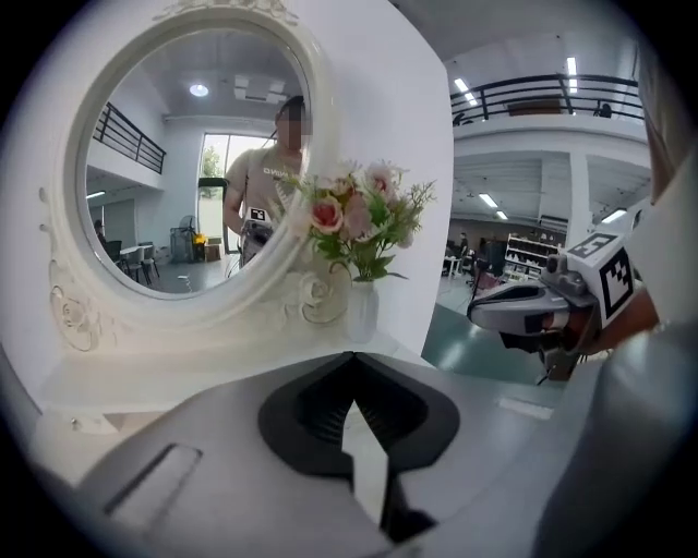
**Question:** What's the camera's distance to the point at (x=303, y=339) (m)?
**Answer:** 0.307 metres.

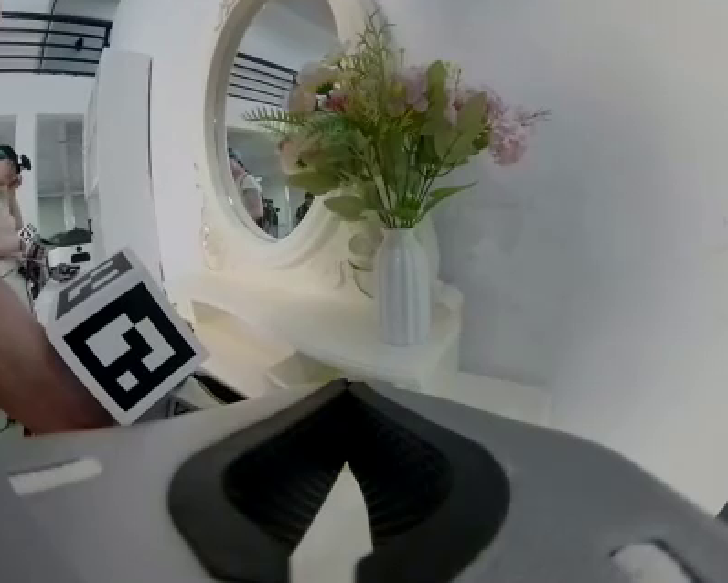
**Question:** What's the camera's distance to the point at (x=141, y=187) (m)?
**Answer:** 0.984 metres.

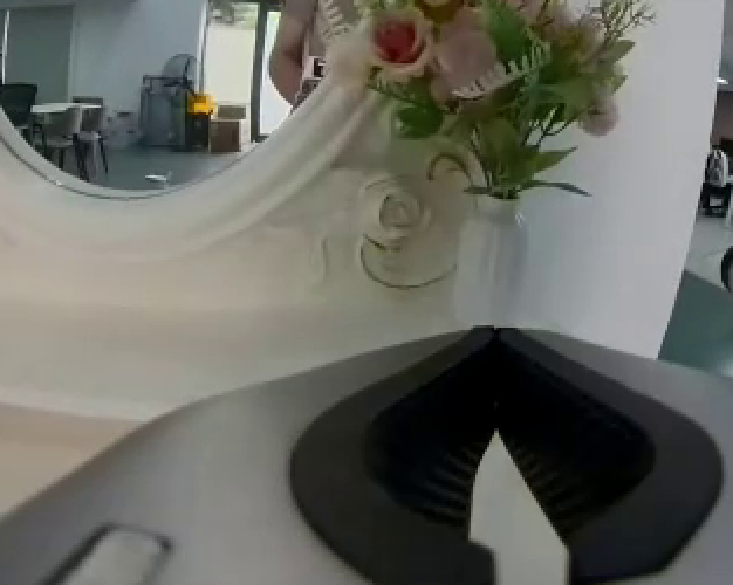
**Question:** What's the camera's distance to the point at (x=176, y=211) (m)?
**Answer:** 0.285 metres.

